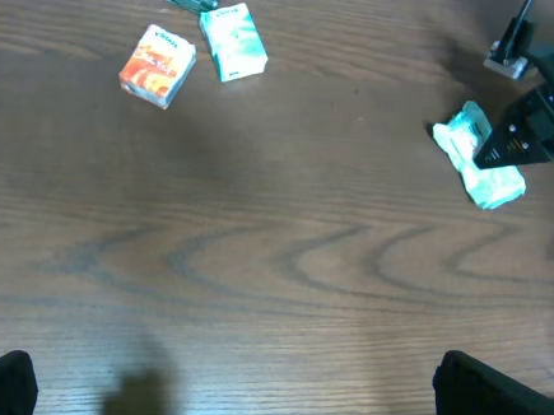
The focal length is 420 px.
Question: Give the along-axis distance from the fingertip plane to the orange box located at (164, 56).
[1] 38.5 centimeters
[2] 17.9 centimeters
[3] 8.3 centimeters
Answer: [1] 38.5 centimeters

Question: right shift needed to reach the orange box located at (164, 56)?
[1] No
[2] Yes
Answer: [1] No

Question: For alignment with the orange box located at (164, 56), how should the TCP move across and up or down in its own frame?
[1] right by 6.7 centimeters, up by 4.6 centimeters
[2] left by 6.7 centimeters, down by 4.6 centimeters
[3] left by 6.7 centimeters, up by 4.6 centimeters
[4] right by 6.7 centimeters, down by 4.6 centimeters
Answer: [3] left by 6.7 centimeters, up by 4.6 centimeters

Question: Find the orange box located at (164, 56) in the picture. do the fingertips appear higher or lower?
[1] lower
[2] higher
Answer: [1] lower

